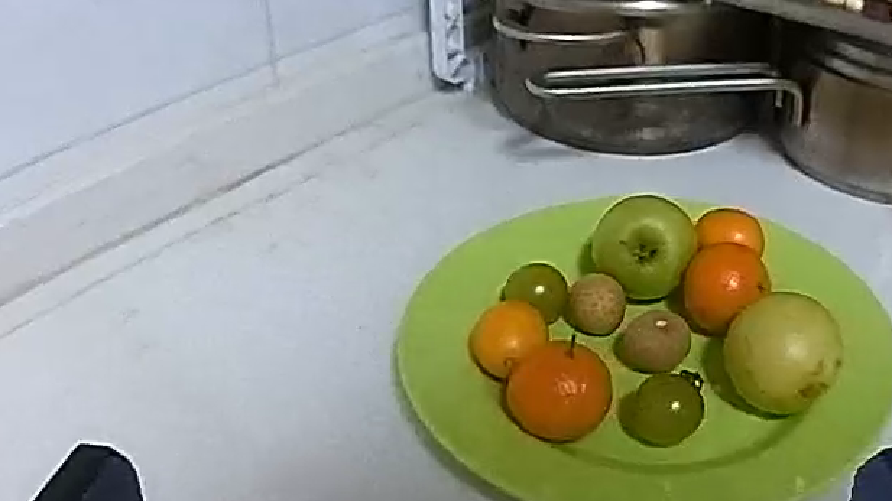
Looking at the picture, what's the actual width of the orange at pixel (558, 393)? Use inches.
1.5 inches
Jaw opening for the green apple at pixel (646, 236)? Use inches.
1.8 inches
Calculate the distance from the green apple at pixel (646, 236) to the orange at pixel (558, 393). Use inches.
4.0 inches
